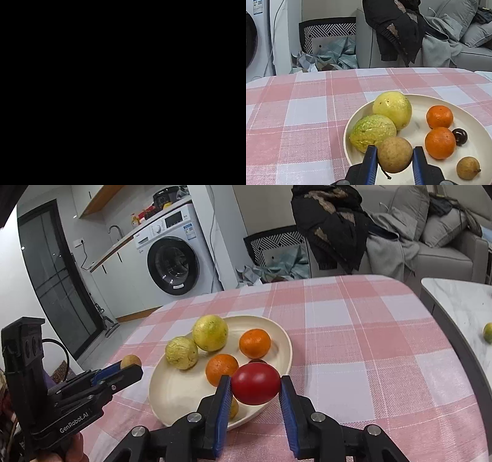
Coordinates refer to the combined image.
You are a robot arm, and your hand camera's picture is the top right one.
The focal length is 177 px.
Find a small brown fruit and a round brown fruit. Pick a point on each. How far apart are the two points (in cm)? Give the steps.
Small brown fruit: pixel (468, 168), depth ≈ 17.9 cm
Round brown fruit: pixel (394, 159), depth ≈ 11.1 cm
Difference across the image ≈ 9.1 cm
Depth difference = 17.9 - 11.1 = 6.8 cm
Distance = √(difference across the image² + depth difference²) = √(9.1² + 6.8²) = 11.4 cm
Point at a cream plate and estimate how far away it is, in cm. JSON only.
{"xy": [487, 135], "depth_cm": 22.6}
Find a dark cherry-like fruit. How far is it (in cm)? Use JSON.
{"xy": [459, 136], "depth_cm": 23.1}
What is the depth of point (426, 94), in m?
0.361
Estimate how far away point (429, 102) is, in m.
0.296
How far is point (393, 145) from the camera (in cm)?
11.5
